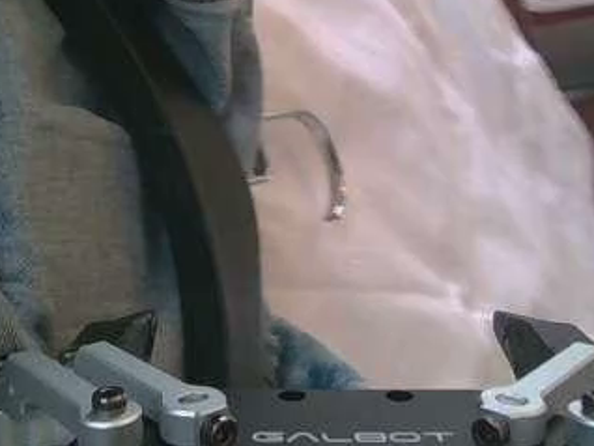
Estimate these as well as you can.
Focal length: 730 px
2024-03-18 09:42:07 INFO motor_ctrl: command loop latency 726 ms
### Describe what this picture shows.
A robot gripper is close to a blue denim-like garment with a dark curved bar and a curved metal hook, in front of a pale, creased surface.

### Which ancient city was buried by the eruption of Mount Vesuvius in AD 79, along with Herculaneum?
Pompeii

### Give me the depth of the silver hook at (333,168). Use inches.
15.3 inches

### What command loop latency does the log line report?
The log line reports a command loop latency of 726 ms.

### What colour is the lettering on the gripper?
Light grey

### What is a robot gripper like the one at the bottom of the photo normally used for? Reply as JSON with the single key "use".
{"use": "grasping and holding objects"}

